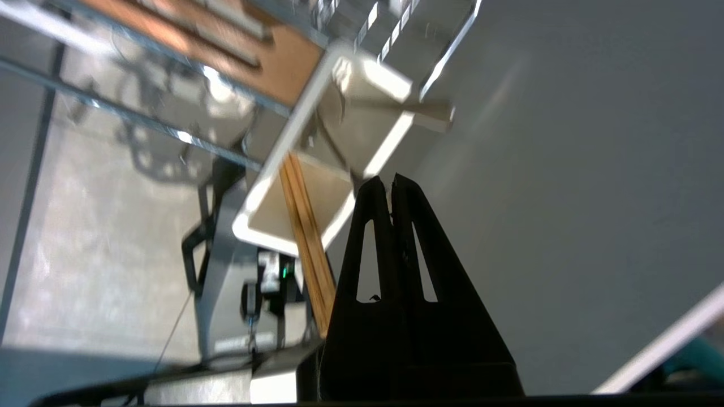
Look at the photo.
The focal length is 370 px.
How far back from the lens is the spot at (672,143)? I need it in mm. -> The camera is separated from the spot at (672,143) by 456 mm.
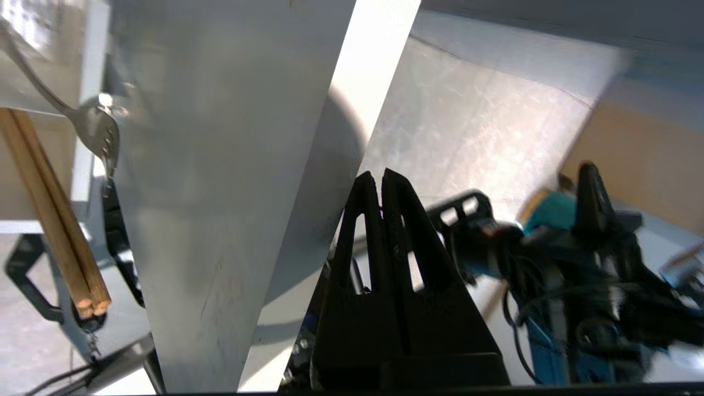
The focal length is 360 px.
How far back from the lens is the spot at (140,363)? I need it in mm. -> The camera is separated from the spot at (140,363) by 339 mm.
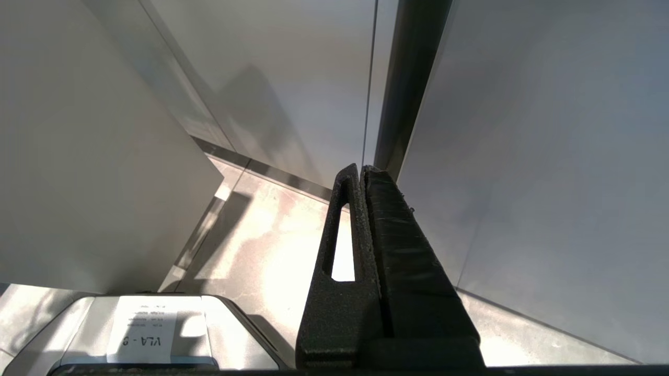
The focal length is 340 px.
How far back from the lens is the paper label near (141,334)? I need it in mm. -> The camera is separated from the paper label near (141,334) by 529 mm.
